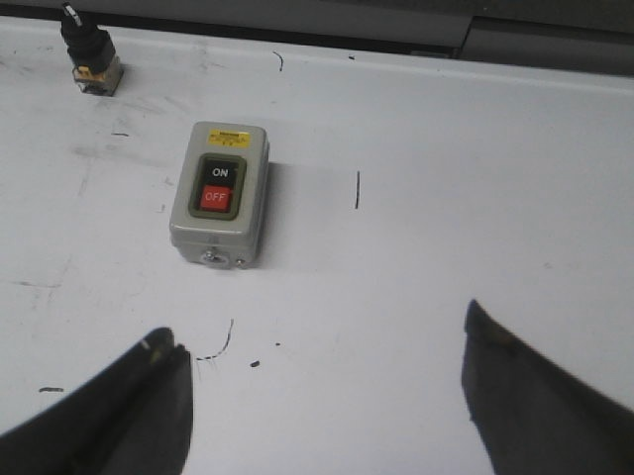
How much distance separates the camera from the spot at [384, 309]? Reply in plain English.

From where the picture was taken, the spot at [384, 309] is about 35.3 cm away.

Which of the spot at [488, 335] or the spot at [604, 454] is the shorter distance from the camera? Reply in plain English.

Weighing the spot at [488, 335] against the spot at [604, 454] for camera distance, the nearer is the spot at [604, 454].

Is the spot at [541, 119] or the spot at [294, 296] the nearer one? Reply in plain English.

In the comparison between the spot at [541, 119] and the spot at [294, 296], the closer to the camera is the spot at [294, 296].

What's the spatial distance between the spot at [604, 454] and the spot at [488, 335]? Reply in plain English.

Measured in 3D, the distance from the spot at [604, 454] to the spot at [488, 335] is 3.8 cm.

